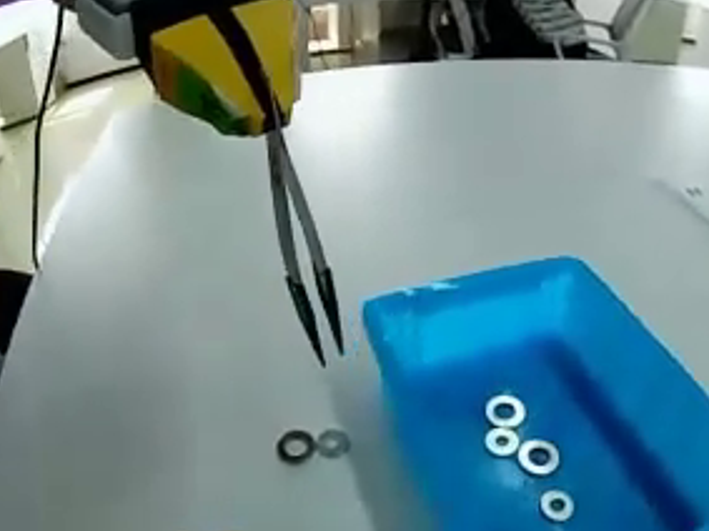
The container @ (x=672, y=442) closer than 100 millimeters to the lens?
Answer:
No.
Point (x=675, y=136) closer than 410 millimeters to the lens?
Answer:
No.
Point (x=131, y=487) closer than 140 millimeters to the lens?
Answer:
No.
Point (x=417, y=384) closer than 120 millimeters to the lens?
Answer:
No.
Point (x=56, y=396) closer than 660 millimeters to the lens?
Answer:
Yes.
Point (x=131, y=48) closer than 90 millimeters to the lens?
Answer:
No.
